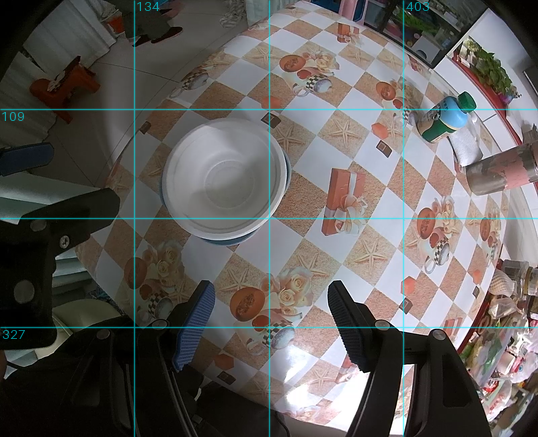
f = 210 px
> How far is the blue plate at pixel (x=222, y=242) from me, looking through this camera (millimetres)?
215 mm.
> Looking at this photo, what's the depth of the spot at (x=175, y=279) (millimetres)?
260 mm.
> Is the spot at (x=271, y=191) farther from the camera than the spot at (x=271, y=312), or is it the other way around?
The spot at (x=271, y=312).
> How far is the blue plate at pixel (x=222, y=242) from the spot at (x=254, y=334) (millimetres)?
140 mm.
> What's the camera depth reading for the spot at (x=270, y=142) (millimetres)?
201 mm.
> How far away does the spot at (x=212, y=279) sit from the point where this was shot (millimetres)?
260 mm.
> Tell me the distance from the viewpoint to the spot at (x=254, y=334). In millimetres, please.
258 mm.
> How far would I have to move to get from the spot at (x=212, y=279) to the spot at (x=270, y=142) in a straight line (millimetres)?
184 mm.
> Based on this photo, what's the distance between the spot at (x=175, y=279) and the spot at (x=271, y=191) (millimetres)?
181 mm.
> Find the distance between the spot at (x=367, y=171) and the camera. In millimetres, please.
265 mm.
